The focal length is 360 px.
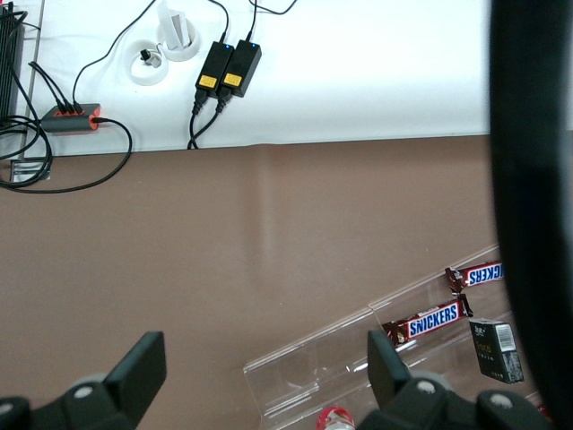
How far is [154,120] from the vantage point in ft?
2.19

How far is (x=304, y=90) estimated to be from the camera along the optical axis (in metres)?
0.68

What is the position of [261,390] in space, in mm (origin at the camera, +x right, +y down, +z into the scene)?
(-38, 266, 544)

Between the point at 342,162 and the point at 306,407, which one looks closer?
the point at 306,407

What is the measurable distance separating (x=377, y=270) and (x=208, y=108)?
423 mm

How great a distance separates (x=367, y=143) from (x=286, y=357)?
409mm

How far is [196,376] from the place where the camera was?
1.812 ft

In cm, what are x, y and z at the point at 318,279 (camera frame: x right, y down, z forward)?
(5.3, 10.6, 58.5)

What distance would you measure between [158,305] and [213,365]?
130 mm

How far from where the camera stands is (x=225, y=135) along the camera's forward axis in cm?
67.3

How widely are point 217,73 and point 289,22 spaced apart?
199mm

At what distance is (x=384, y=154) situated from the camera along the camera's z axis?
66.4cm

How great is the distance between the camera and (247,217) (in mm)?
619

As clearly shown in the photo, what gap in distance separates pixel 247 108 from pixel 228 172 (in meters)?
0.13

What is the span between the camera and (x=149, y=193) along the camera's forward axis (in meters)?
0.64

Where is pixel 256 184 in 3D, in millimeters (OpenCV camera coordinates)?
(-55, -56, 641)

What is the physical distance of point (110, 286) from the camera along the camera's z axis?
58.9 cm

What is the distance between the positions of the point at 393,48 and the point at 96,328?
0.73 meters

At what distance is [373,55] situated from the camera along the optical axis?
0.69 meters

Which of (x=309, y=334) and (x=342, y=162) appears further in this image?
(x=342, y=162)

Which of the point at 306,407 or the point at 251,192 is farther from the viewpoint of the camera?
the point at 251,192
